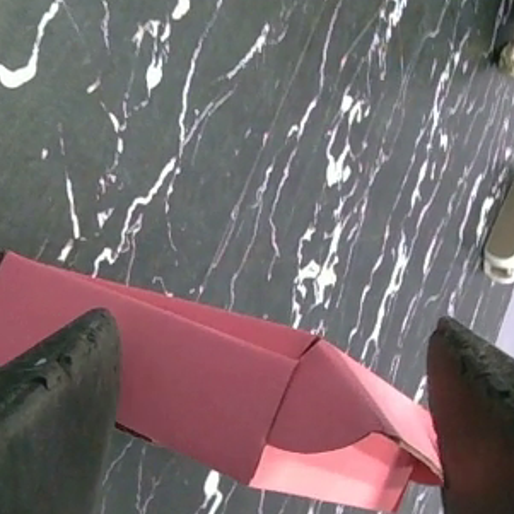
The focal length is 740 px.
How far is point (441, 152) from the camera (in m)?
0.456
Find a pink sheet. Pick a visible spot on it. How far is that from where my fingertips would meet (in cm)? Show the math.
Where the fingertips would meet: pixel (268, 329), depth ~ 14.9 cm
Pink sheet: pixel (250, 397), depth ~ 14.3 cm
Forward = object depth - fingertip depth = 14.3 - 14.9 = -0.6 cm
Right of the fingertips ~ -0.3 cm
Down from the fingertips ~ 1.2 cm
Total distance = sqrt(forward**2 + right**2 + down**2) = sqrt((-0.6)**2 + (-0.3)**2 + 1.2**2) = 1.4 cm
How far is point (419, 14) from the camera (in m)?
0.368
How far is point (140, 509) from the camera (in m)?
0.256
